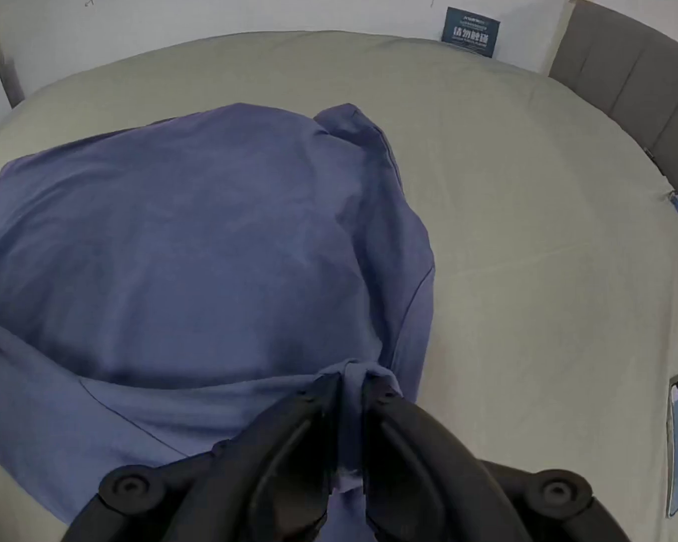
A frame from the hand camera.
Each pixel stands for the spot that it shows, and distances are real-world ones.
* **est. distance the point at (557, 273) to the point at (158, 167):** 0.332 metres.
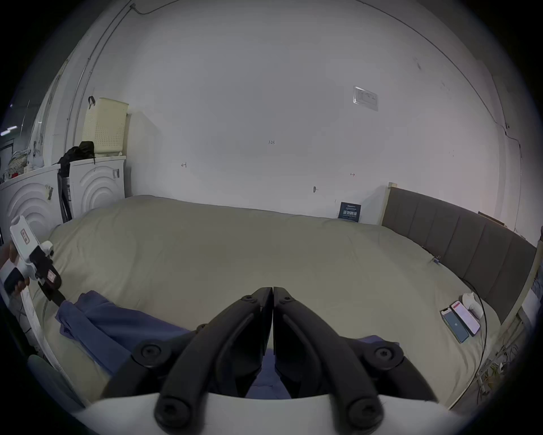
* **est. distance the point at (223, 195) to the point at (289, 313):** 1.109 metres.
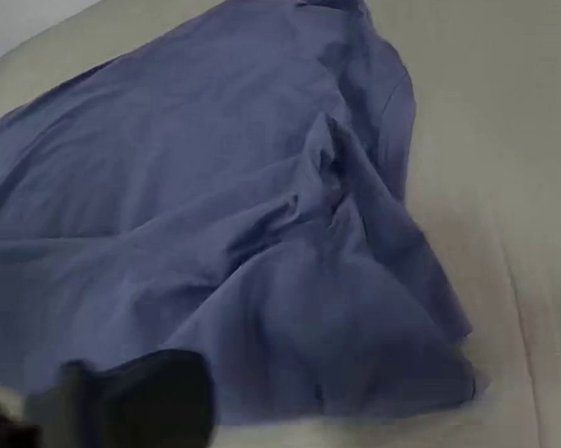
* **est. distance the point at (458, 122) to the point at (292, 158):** 0.110 metres.
